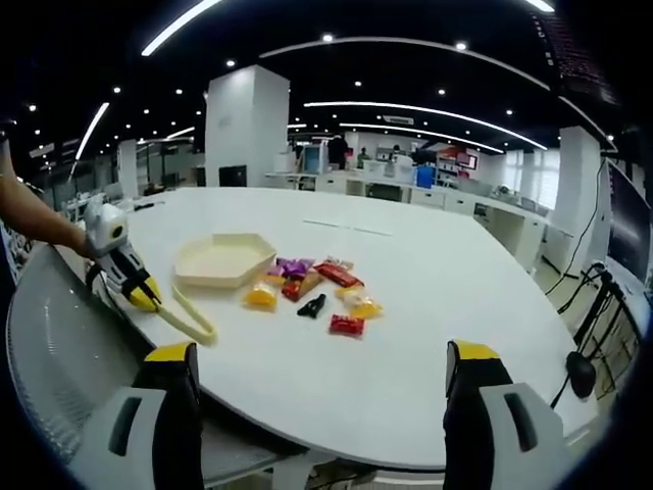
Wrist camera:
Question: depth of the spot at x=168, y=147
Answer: 4576mm

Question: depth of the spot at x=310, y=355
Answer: 227mm

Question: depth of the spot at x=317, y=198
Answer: 1084mm

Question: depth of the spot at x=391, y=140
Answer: 5169mm

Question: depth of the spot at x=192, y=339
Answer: 225mm

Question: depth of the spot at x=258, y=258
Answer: 430mm

